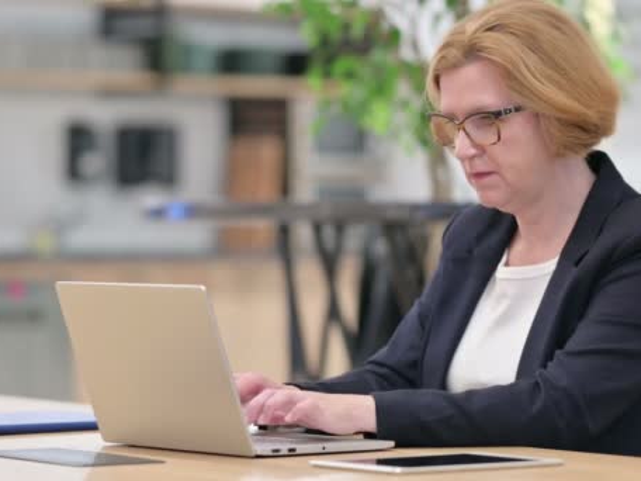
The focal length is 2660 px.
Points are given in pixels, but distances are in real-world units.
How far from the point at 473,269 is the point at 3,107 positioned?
9029 millimetres

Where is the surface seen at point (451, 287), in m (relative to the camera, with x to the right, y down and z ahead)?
(0.18, 0.06, 3.66)

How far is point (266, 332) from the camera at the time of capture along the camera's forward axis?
1171 centimetres

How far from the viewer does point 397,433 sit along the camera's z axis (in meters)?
3.07

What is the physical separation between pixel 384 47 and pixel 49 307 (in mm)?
4246

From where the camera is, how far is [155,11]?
40.2ft

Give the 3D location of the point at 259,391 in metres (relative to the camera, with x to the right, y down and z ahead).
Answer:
(-0.07, 0.18, 3.25)

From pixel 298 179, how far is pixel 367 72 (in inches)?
238

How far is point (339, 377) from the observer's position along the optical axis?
12.0ft

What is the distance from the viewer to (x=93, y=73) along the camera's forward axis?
1221cm

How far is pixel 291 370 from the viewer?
744cm

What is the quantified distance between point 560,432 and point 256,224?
32.2ft

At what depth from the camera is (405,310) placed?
6.80 m

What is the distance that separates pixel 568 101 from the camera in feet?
11.0

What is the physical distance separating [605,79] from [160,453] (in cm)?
84

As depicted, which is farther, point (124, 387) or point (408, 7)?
point (408, 7)

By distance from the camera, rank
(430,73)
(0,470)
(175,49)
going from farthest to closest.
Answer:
(175,49) > (430,73) > (0,470)

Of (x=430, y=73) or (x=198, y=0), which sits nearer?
(x=430, y=73)

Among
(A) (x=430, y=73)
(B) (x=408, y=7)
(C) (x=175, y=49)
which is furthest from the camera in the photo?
(C) (x=175, y=49)

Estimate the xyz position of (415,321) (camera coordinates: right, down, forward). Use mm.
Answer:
(134, 114, 3761)

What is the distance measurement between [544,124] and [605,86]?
101mm

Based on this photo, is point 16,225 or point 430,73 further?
point 16,225

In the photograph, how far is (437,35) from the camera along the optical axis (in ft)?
26.0
